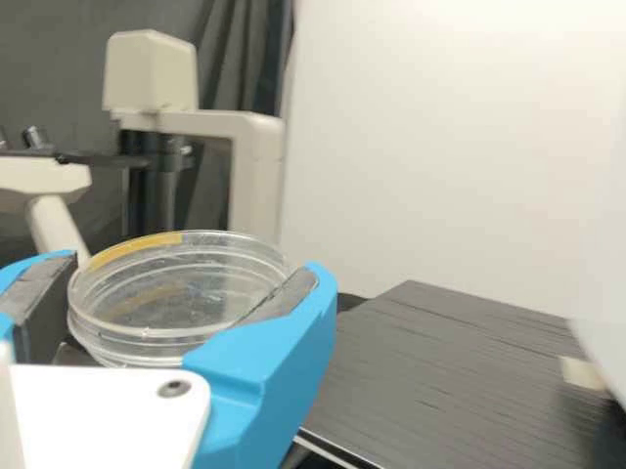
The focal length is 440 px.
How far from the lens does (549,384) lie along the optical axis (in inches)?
17.93

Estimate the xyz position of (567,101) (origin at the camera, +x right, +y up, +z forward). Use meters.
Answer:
(0.521, 0.271, 0.905)

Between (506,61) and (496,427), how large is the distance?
32.75 inches

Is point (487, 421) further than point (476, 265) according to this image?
No

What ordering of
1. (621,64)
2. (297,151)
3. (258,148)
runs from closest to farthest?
(258,148)
(621,64)
(297,151)

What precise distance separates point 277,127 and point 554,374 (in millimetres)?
395

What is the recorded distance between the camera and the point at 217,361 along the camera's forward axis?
74 millimetres

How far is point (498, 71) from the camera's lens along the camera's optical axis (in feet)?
3.144

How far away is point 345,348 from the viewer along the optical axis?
48.0 centimetres

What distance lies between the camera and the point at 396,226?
1.100 metres

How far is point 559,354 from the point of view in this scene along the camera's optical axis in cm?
54.0

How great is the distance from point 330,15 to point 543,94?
0.553m

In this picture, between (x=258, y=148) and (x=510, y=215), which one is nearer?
(x=258, y=148)

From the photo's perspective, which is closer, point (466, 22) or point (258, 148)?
point (258, 148)

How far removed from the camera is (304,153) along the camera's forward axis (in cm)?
121.7

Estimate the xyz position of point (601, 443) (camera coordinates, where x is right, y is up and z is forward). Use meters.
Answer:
(0.236, -0.171, 0.360)

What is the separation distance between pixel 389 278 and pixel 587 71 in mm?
610

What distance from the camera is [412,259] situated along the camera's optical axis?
3.567ft

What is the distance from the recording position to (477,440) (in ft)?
1.129

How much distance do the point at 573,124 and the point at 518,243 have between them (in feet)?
0.875

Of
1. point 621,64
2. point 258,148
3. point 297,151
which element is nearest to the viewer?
point 258,148

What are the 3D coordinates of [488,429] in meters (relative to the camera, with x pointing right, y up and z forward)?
(0.143, -0.159, 0.361)

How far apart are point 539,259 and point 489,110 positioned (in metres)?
0.342
